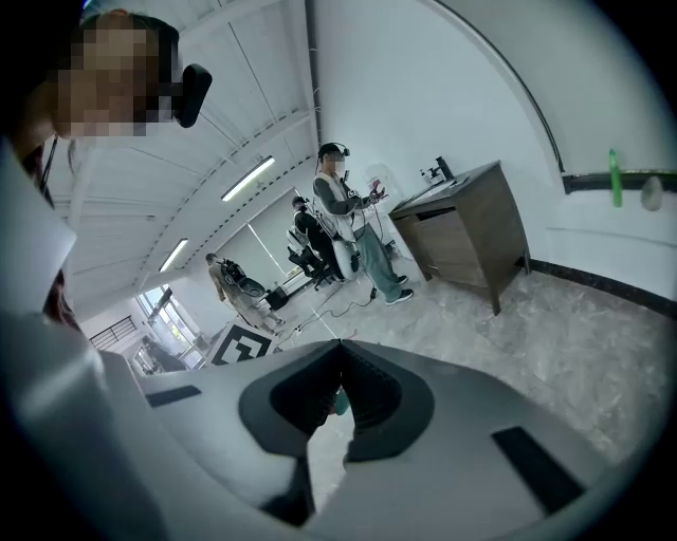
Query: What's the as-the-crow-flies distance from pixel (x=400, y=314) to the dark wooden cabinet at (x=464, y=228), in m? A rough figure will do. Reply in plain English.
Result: Measured point to point, pixel (x=400, y=314) and the dark wooden cabinet at (x=464, y=228) are 0.9 m apart.
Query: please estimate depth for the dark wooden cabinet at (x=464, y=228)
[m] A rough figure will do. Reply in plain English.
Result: The distance from the camera to the dark wooden cabinet at (x=464, y=228) is 0.6 m.
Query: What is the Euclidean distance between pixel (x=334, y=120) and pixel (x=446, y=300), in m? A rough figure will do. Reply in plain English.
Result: The segment joining pixel (x=334, y=120) and pixel (x=446, y=300) has a length of 2.8 m.
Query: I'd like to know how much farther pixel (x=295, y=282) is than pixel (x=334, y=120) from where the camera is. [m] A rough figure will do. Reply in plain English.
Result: Relative to pixel (x=334, y=120), pixel (x=295, y=282) is further back by 2.9 m.
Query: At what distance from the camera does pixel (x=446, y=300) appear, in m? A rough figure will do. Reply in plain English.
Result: In this image, the depth of pixel (x=446, y=300) is roughly 1.1 m.
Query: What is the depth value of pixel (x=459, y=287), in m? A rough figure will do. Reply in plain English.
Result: Pixel (x=459, y=287) appears at a camera distance of 1.1 m.
